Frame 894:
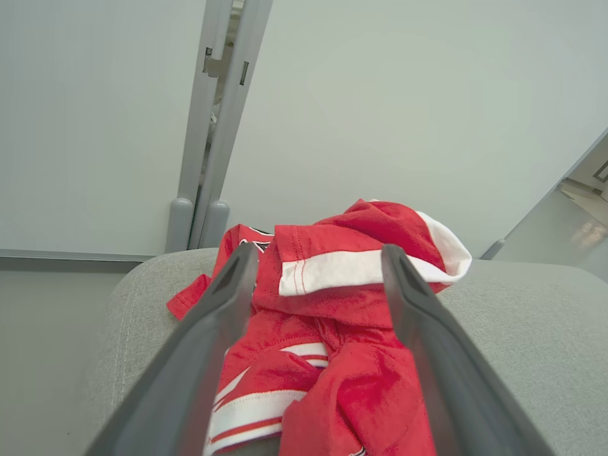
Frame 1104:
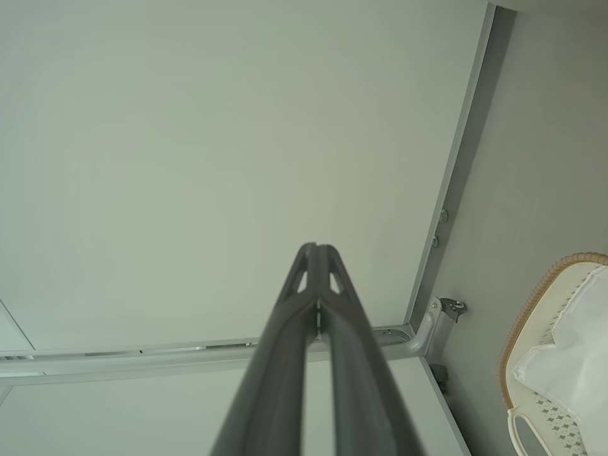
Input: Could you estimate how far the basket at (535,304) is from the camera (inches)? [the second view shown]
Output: The depth of the basket at (535,304) is 16.5 inches.
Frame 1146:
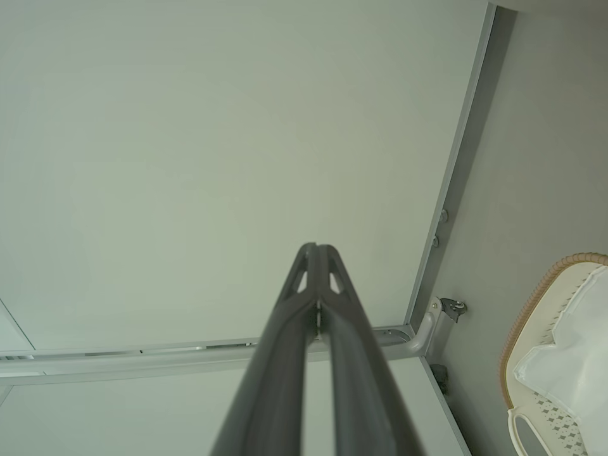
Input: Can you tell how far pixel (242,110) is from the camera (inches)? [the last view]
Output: The depth of pixel (242,110) is 25.2 inches.
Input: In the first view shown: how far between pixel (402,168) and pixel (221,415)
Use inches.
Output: Pixel (402,168) and pixel (221,415) are 25.7 inches apart.
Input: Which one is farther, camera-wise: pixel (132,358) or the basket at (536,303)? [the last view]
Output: Between pixel (132,358) and the basket at (536,303), the one lying at greater depth is pixel (132,358).
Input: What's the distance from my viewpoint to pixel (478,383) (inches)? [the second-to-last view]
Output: The camera sees pixel (478,383) at a depth of 30.1 inches.
